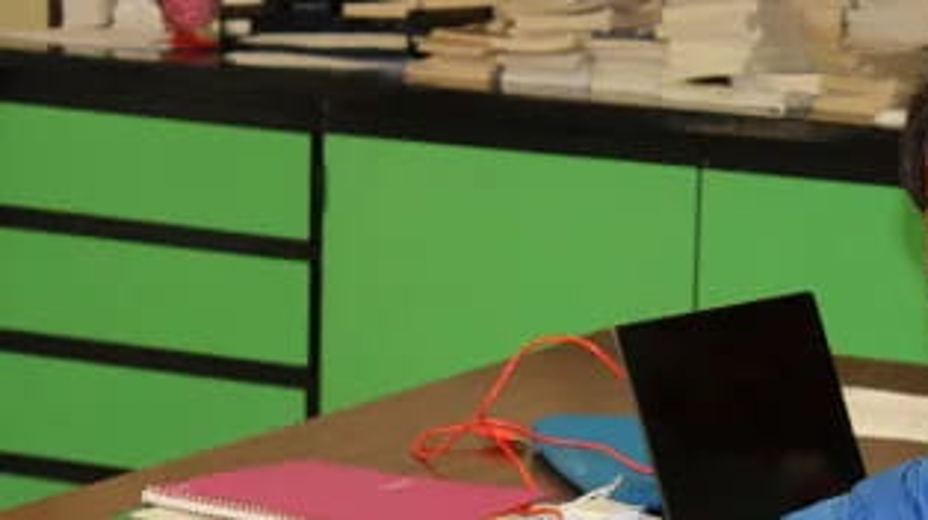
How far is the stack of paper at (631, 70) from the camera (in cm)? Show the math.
Edge pixels: (589, 69), (664, 69)
Physical span: about 11.6 cm
Span in pixels = 664 - 589 = 75 px
Focal length: about 2860 px
Distance from the camera = focal length * physical span / span in pixels = 2860 * 11.6 / 75 = 442.3 cm
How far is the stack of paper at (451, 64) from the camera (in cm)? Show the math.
Edge pixels: (405, 64), (499, 73)
Physical span: about 14.9 cm
Span in pixels = sqrt((499 - 405)^2 + (73 - 64)^2) = 94 px
Distance from the camera = focal length * physical span / span in pixels = 2860 * 14.9 / 94 = 453.3 cm
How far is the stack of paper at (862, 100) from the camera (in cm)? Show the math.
Edge pixels: (813, 101), (899, 106)
Physical span: about 13.1 cm
Span in pixels = sqrt((899 - 813)^2 + (106 - 101)^2) = 86 px
Distance from the camera = focal length * physical span / span in pixels = 2860 * 13.1 / 86 = 435.7 cm
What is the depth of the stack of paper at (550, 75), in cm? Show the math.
Edge pixels: (498, 75), (591, 75)
Physical span: about 14.5 cm
Span in pixels = 591 - 498 = 93 px
Distance from the camera = focal length * physical span / span in pixels = 2860 * 14.5 / 93 = 445.9 cm
